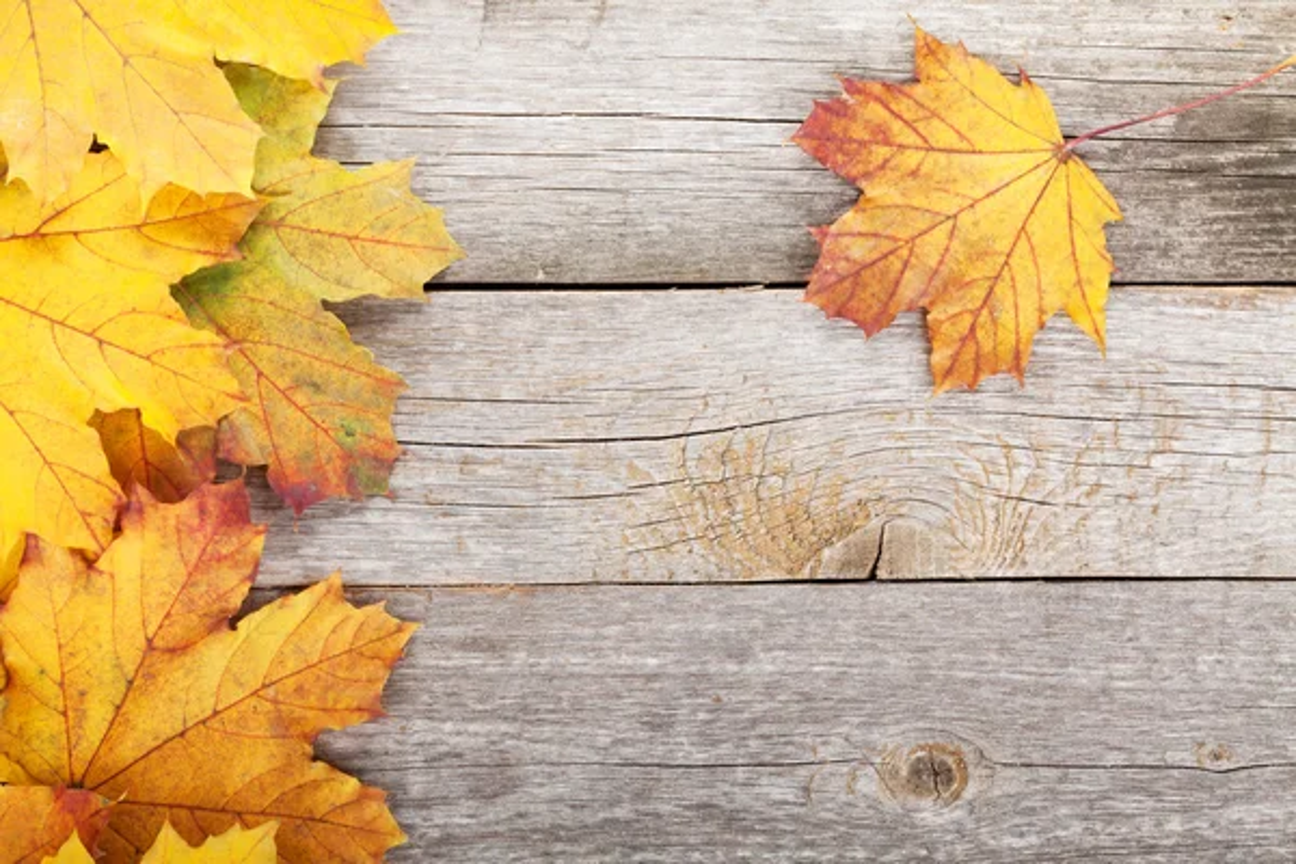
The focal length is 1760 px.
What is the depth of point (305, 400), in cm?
51.1
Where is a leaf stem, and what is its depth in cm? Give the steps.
Pixel: (1186, 106)
Endpoints: (1065, 147), (1294, 65)
Size in pixels = √((1294 − 1065)² + (147 − 65)²) = 243 px
Real size ≈ 7.3 cm
Distance = focal length × real size / size in pixels = 1760 × 7.3 / 243 = 52.9 cm
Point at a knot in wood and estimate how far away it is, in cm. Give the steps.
Pixel: (927, 774)
Endpoints: (880, 772), (966, 774)
Size in pixels = √((966 − 880)² + (774 − 772)²) = 86 px
Real size ≈ 2.7 cm
Distance = focal length × real size / size in pixels = 1760 × 2.7 / 86 = 55.3 cm
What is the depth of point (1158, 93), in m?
0.555
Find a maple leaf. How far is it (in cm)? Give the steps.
Pixel: (288, 314)
Endpoints: (309, 504), (314, 89)
Size in pixels = √((314 − 309)² + (504 − 89)²) = 415 px
Real size ≈ 12.1 cm
Distance = focal length × real size / size in pixels = 1760 × 12.1 / 415 = 51.3 cm
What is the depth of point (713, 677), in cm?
54.9
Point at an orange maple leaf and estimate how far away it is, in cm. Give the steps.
Pixel: (960, 212)
Endpoints: (873, 83), (1033, 338)
Size in pixels = √((1033 − 873)² + (338 − 83)²) = 301 px
Real size ≈ 9.0 cm
Distance = focal length × real size / size in pixels = 1760 × 9.0 / 301 = 52.6 cm
